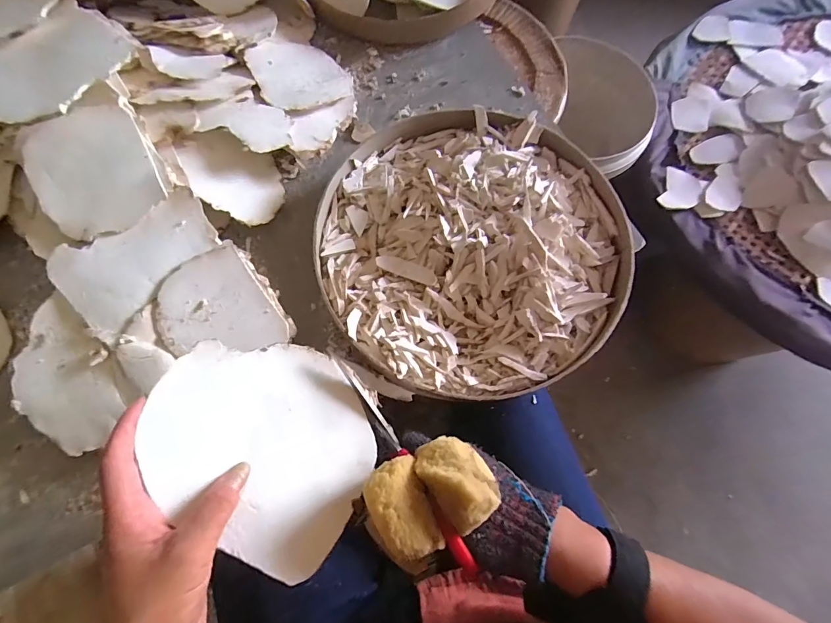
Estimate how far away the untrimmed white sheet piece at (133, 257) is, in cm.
36.6
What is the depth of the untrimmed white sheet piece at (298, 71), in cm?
48.1
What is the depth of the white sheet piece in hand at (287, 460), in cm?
29.2
